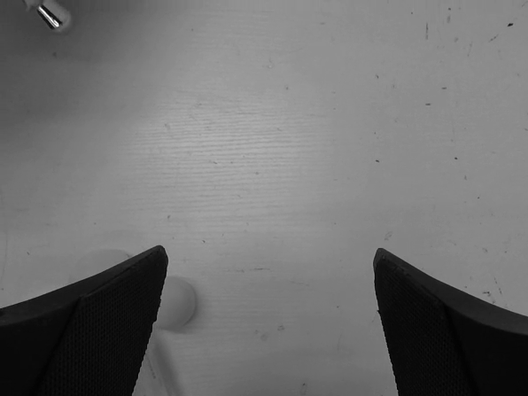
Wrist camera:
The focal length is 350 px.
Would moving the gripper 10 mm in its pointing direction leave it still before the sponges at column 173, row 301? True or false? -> true
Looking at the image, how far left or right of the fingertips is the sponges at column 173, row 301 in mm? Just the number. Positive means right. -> -71
